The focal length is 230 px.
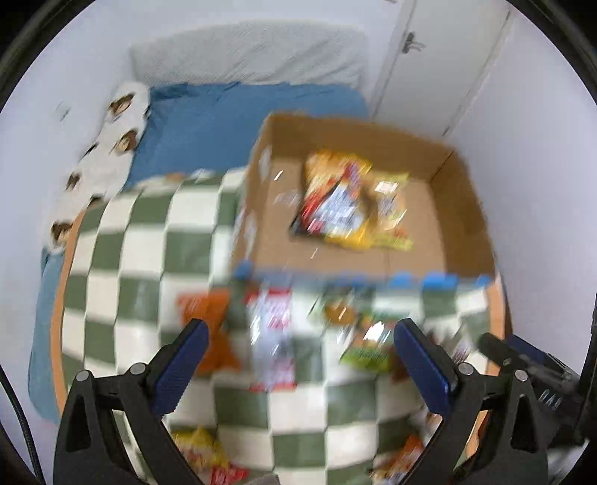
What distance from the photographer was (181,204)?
0.314m

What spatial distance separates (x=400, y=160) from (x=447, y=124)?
1911 millimetres

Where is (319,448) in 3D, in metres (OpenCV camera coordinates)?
(0.029, 0.270, 0.230)

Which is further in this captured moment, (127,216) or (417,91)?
(417,91)

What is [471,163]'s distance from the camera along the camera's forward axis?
1447mm

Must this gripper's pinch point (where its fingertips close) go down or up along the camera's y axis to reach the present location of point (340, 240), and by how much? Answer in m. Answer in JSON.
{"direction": "up", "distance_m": 0.051}

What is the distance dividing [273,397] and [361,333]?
14.4 centimetres

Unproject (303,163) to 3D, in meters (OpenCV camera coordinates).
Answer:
(0.007, -0.153, 0.378)

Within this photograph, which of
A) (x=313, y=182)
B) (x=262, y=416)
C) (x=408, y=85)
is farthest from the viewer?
(x=408, y=85)

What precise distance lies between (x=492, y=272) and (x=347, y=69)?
4.789 feet

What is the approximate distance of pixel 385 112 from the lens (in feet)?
4.921

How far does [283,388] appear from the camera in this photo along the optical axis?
0.258m

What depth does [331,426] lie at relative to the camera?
0.242 meters

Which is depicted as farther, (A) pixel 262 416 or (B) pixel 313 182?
(B) pixel 313 182

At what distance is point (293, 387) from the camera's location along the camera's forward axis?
260mm

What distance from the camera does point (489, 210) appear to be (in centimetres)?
133.8

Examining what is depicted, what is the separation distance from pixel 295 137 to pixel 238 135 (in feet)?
2.264

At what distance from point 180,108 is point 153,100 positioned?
288 mm

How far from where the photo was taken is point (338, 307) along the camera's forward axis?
29.7cm

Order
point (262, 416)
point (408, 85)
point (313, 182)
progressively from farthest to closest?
point (408, 85) > point (313, 182) > point (262, 416)

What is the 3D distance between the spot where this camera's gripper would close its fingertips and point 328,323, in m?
0.177

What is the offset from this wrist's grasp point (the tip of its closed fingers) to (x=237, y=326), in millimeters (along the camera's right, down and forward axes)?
(-79, 61, 148)

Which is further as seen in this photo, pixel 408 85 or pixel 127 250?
pixel 408 85

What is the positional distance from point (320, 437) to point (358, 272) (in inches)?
9.62

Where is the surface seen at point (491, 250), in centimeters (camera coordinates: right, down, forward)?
(26.5, -0.2, 23.4)

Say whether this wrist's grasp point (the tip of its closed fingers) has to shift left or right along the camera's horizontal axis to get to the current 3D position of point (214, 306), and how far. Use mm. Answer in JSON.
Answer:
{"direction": "left", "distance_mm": 109}

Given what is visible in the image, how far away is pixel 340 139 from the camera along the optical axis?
1.088 feet
